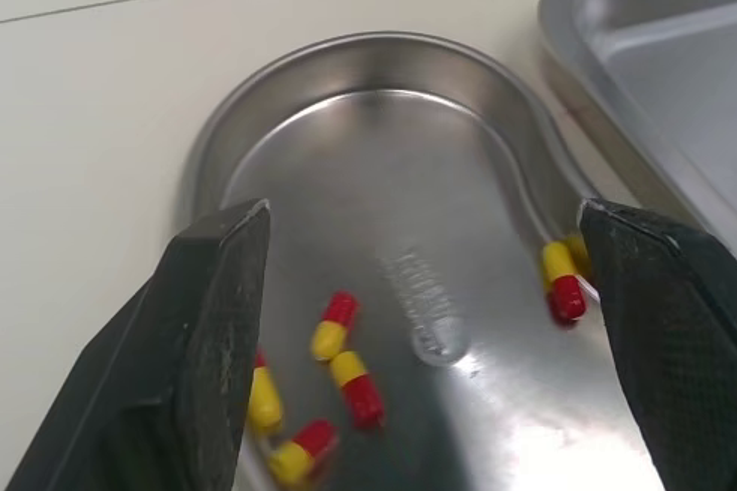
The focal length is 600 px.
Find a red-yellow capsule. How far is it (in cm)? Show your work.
Location: (300, 455)
Edge pixels: (274, 477), (333, 430)
Apparent size = √((333 - 274)² + (477 - 430)²) = 75 px
Actual size ≈ 1.7 cm
Depth = focal length × actual size / apparent size = 600 × 1.7 / 75 = 13.6 cm
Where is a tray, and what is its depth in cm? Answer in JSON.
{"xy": [416, 176], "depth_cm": 18.7}
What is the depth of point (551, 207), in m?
0.173
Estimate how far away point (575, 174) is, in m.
0.172
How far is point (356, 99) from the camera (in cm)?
20.7
